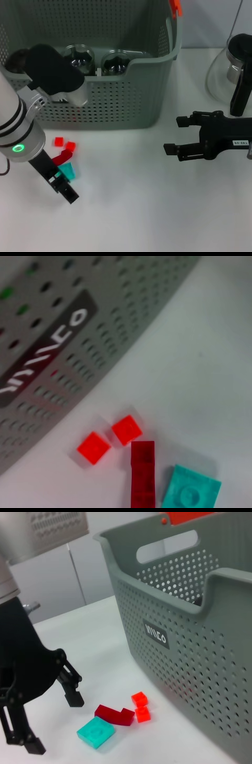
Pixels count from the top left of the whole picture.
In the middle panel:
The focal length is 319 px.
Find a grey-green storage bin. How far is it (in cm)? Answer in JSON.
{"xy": [121, 313], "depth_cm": 16.1}
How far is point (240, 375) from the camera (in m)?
0.23
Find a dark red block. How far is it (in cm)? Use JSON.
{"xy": [142, 474], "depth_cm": 20.8}
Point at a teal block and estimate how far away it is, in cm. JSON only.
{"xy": [191, 494], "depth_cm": 20.6}
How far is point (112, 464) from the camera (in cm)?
21.6
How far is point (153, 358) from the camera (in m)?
0.23
